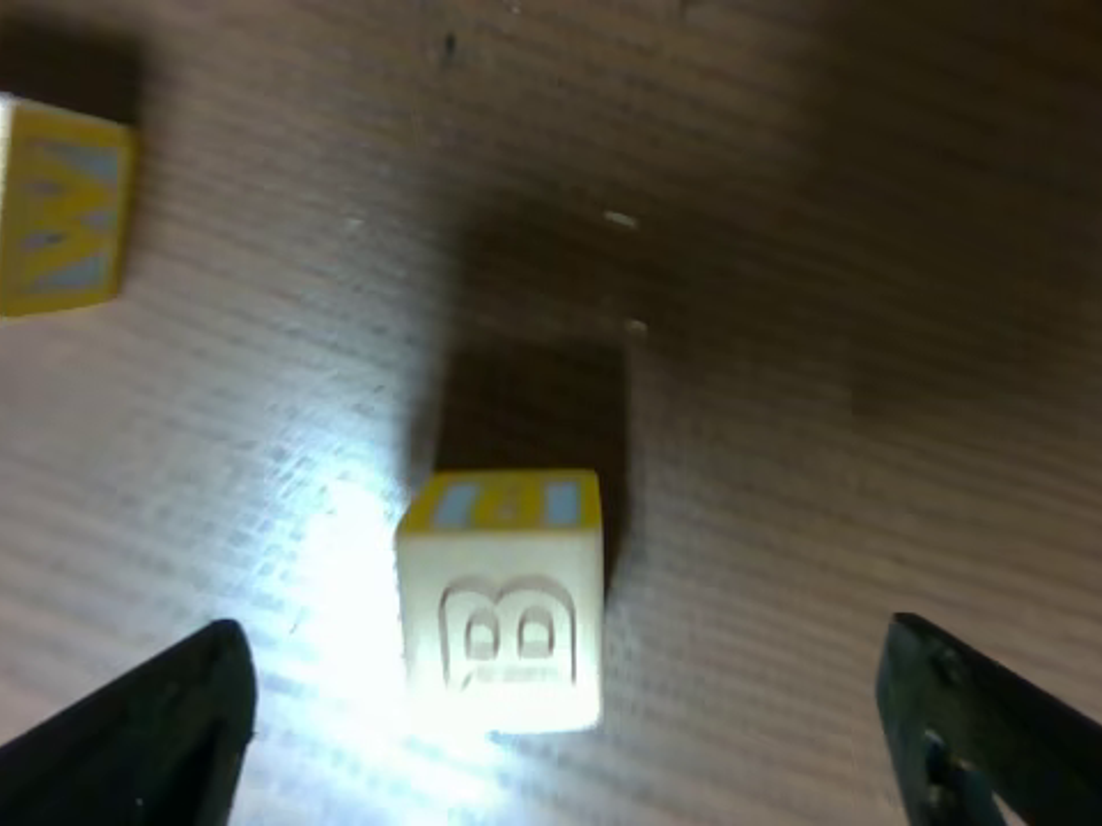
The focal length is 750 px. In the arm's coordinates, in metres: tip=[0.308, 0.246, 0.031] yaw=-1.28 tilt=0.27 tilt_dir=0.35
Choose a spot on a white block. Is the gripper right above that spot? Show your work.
White block: pixel (499, 542)
Where the gripper would land: (551, 644)
Error right in the image ~ -0.007 m
Error up in the image ~ 0.016 m
Image right, in the arm's axes = (cos(yaw), sin(yaw)) = (cos(-1.28), sin(-1.28)) = (0.287, -0.958)
Image up, in the arm's axes = (-sin(yaw), cos(yaw)) = (0.958, 0.287)
Move = error right * image right + error up * image up = -0.007 * (0.287, -0.958) + 0.016 * (0.958, 0.287) = (0.013, 0.011) m
New position = tip + move = (0.308, 0.246) + (0.013, 0.011) = (0.321, 0.257) m
Distance to move = sqrt(0.013**2 + 0.011**2) = 0.017 m
Lined up (within 0.02 m)? 0.017 < 0.02, so yes
